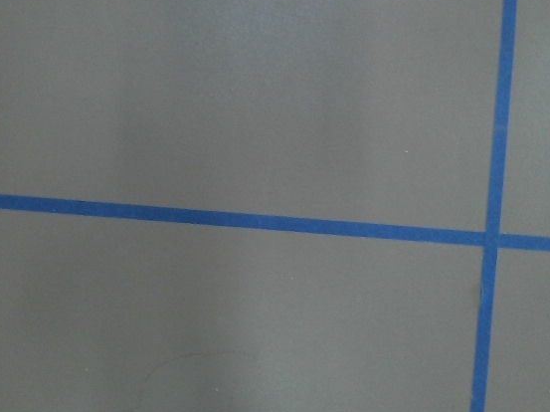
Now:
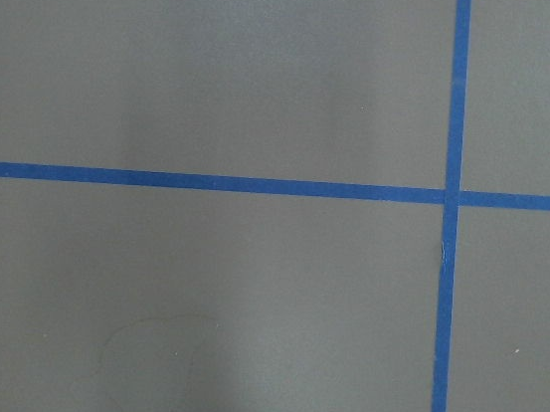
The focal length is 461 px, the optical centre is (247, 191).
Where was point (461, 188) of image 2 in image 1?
[501, 231]
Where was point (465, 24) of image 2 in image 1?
[508, 72]
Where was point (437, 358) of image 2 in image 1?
[474, 398]
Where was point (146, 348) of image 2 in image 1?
[189, 381]
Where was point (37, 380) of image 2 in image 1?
[80, 411]
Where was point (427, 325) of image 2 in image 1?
[465, 365]
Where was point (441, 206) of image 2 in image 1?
[480, 248]
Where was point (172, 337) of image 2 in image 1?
[215, 371]
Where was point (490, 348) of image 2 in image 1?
[526, 389]
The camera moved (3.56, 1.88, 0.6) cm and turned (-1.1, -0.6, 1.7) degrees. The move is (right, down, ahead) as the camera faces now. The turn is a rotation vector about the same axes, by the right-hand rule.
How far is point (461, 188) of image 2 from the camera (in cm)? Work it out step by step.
In image 1: (501, 231)
Lens distortion: small
With the camera's turn undone = (501, 231) rotated by (1.1, 0.6, -1.7) degrees = (508, 215)
Shift in x = 508 - 461 = 47 px
Pixels from centre = 508 - 247 = 261 px
Depth = (focal length × move right - pixels from centre × move ahead) / shift = (461 × 3.56 - 261 × 0.6) / 47 = (1641.16 - 156.6) / 47 = 1484.56 / 47 = 31.6 cm
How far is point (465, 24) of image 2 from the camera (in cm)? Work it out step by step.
In image 1: (508, 72)
Lens distortion: small
With the camera's turn undone = (508, 72) rotated by (1.1, 0.6, -1.7) degrees = (512, 54)
Shift in x = 512 - 465 = 47 px
Pixels from centre = 512 - 247 = 265 px
Depth = (focal length × move right - pixels from centre × move ahead) / shift = (461 × 3.56 - 265 × 0.6) / 47 = (1641.16 - 159) / 47 = 1482.16 / 47 = 31.5 cm
